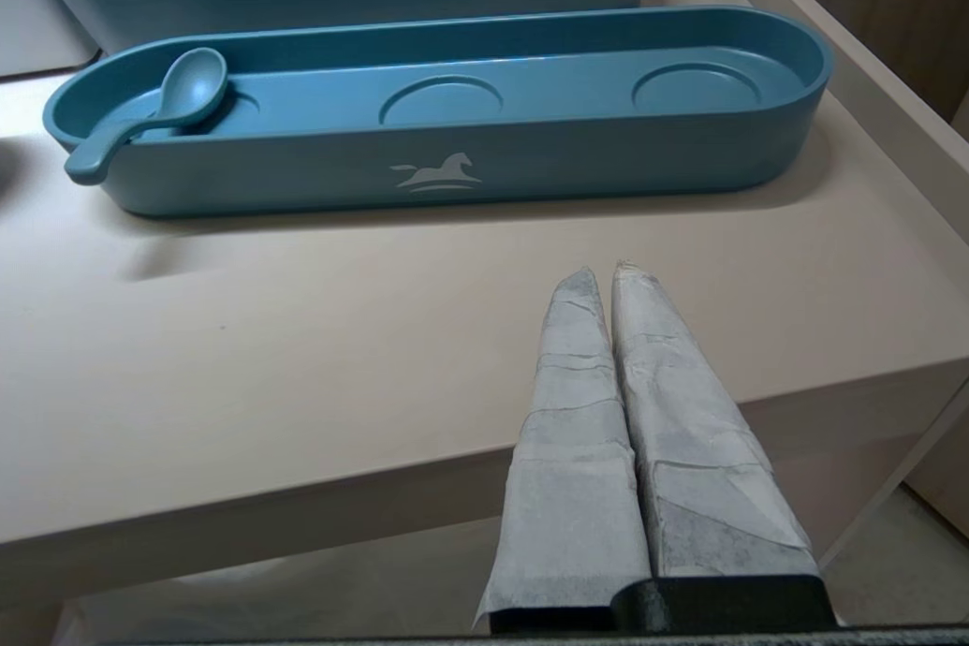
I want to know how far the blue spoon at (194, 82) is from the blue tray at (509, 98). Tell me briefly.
About 19.0 cm.
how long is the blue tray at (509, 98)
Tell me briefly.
Maybe 38.3 cm.
